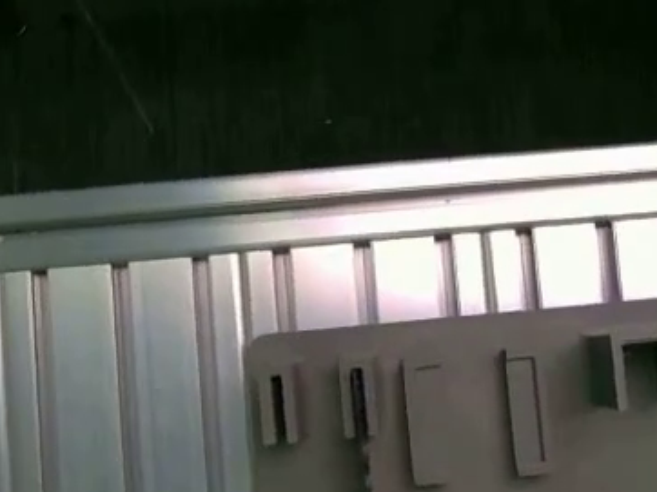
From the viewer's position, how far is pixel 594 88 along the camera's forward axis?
1.115 meters

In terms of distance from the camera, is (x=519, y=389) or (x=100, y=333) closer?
(x=519, y=389)

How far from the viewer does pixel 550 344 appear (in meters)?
0.330

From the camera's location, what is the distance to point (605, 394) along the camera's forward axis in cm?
30.6

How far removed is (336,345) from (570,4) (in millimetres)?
992

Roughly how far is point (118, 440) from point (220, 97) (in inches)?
35.10

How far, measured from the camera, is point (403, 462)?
0.329 metres

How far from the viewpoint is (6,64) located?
121.8 centimetres

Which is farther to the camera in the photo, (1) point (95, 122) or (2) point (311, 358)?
(1) point (95, 122)

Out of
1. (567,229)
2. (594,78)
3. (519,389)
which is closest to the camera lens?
(519,389)

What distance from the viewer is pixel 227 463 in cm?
34.3

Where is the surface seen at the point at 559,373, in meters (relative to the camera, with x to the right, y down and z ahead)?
(0.109, 0.060, 0.328)

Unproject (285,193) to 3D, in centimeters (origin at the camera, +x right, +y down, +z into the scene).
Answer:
(-2.0, -2.5, 35.6)

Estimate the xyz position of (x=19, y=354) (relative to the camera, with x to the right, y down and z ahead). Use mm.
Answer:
(-148, 53, 359)

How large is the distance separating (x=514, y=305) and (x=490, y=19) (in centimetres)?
91.9

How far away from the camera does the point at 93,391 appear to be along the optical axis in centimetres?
35.3

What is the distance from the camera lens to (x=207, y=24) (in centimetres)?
119.9

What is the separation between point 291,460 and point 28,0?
111.9cm

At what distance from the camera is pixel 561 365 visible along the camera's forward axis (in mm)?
329

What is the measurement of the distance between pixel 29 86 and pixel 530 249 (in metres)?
1.063

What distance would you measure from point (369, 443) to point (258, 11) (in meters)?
0.989

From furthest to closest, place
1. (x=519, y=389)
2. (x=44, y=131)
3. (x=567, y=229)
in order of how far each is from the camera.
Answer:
(x=44, y=131) → (x=567, y=229) → (x=519, y=389)

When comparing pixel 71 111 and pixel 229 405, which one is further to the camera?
pixel 71 111
